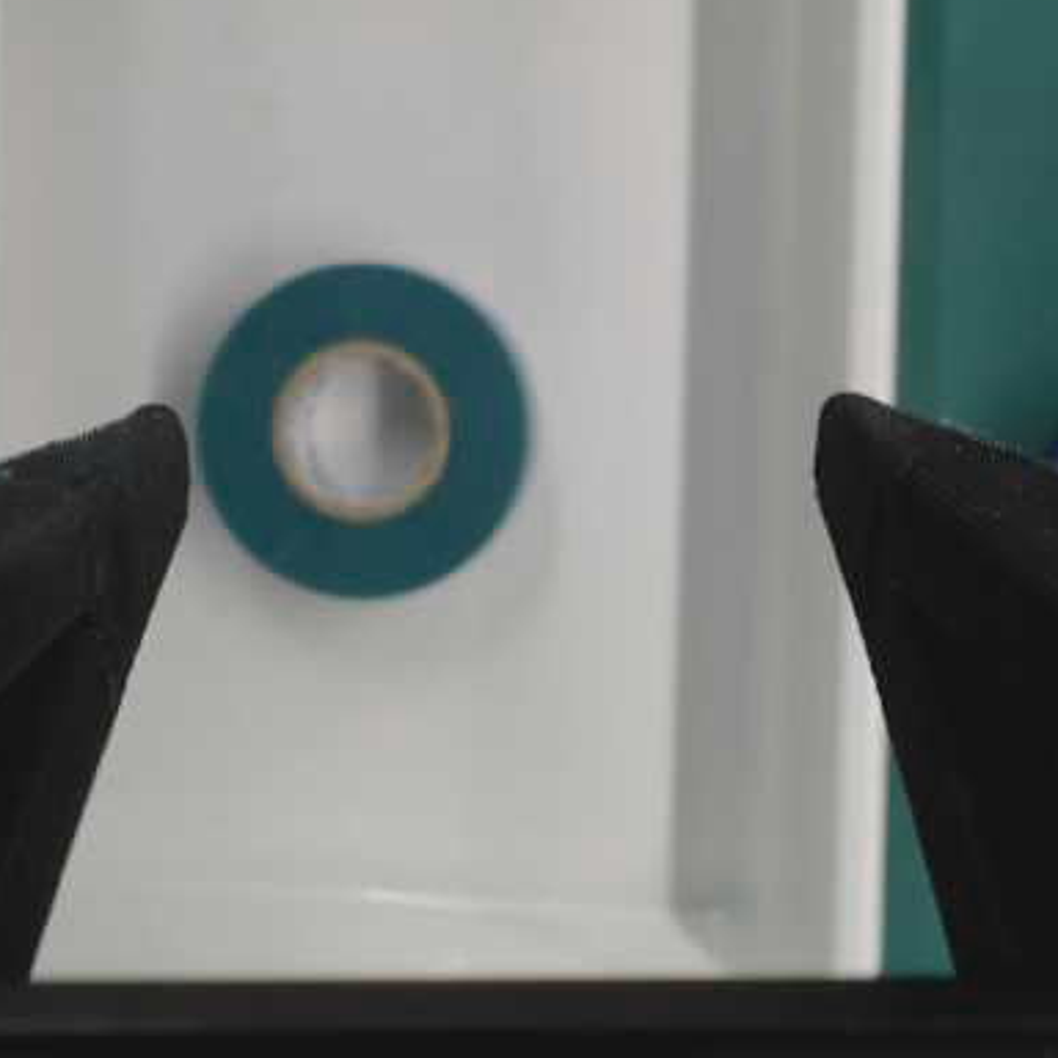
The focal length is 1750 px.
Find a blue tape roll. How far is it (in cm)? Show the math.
Pixel: (392, 312)
Opposite edges: (363, 265), (363, 596)
Apparent span = 596 - 265 = 331 px
Actual span ≈ 7.0 cm
Distance = focal length × actual span / apparent span = 1750 × 7.0 / 331 = 37.0 cm
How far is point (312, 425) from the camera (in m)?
0.377
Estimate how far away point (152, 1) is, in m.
0.399
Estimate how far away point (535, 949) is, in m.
0.377
